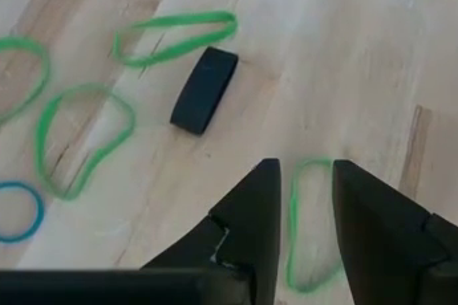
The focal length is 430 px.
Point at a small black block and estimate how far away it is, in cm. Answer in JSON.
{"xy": [207, 82], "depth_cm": 24.8}
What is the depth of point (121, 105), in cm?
25.0
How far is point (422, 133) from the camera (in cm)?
26.8
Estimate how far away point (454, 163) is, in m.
0.263
